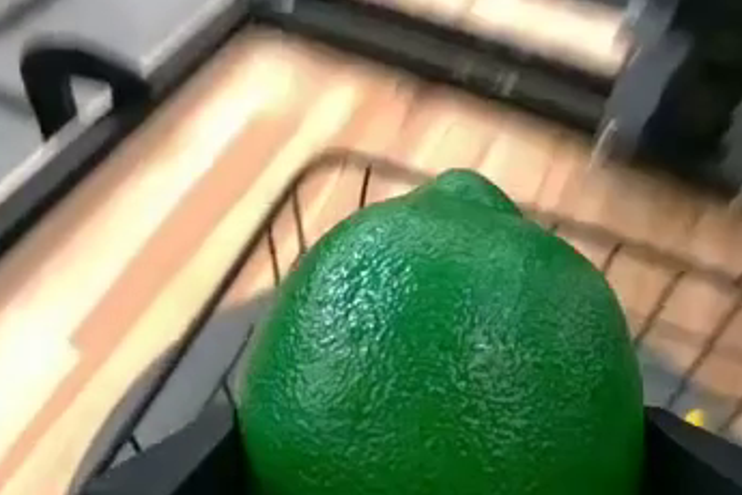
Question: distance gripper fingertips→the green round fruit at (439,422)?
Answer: Approximately 3 centimetres

